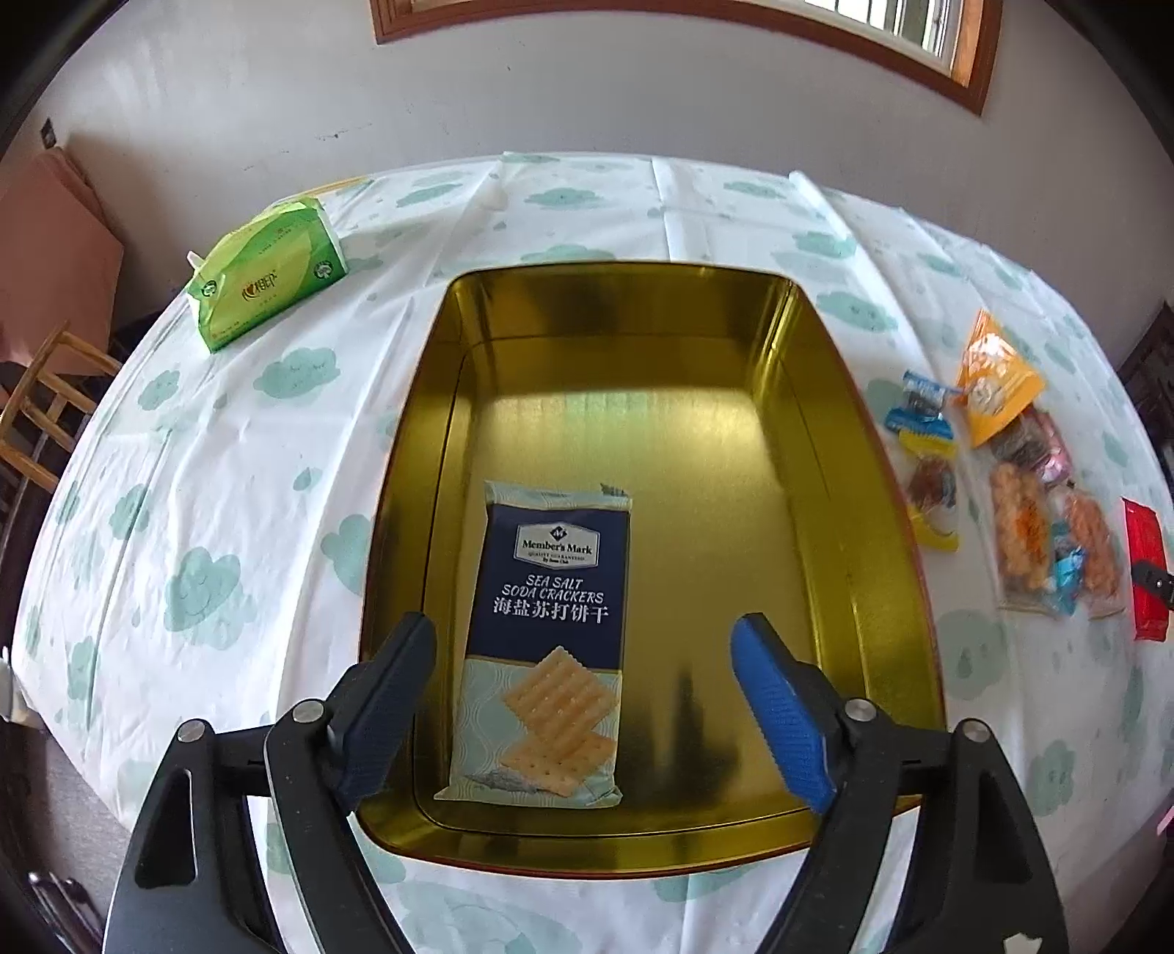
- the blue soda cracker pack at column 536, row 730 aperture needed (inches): 2.1
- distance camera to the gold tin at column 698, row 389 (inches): 8.6
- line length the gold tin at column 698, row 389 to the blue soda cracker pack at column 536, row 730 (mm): 173
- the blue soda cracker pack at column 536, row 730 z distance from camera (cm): 12.9
